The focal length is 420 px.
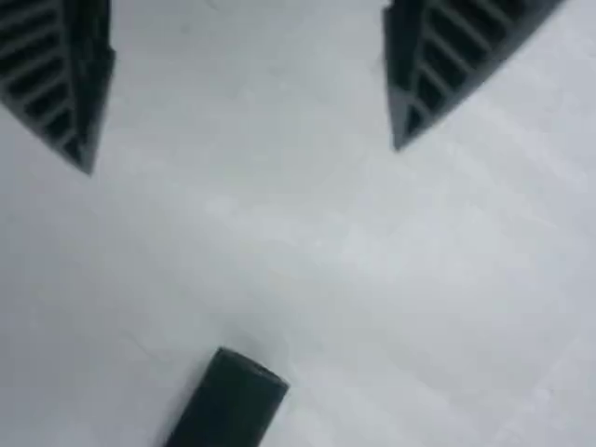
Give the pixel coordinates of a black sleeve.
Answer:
(228, 399)

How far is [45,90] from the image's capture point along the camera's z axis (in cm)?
7.9

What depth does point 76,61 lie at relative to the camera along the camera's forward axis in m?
0.08

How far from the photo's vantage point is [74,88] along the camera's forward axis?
0.260 feet

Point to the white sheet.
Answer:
(372, 278)
